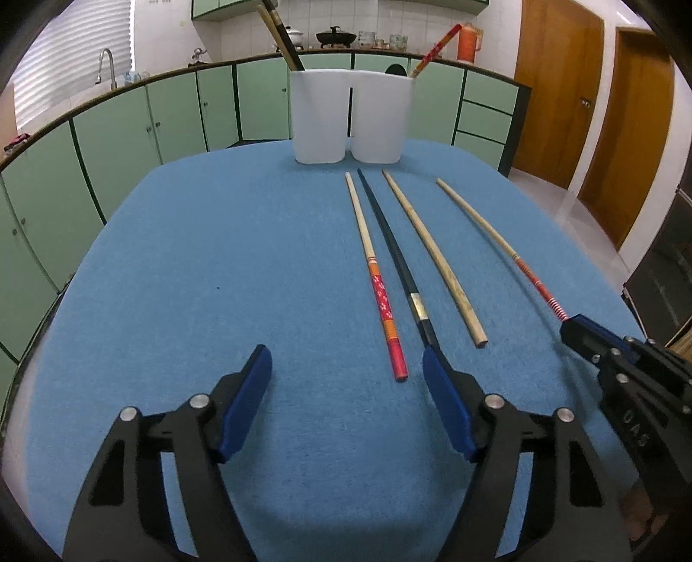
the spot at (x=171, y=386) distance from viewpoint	113mm
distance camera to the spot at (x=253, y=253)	188mm
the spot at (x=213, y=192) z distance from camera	258mm
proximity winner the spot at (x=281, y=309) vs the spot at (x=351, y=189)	The spot at (x=281, y=309)
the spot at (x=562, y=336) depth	130mm
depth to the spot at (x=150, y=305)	149mm
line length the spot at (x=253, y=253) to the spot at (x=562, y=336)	226mm
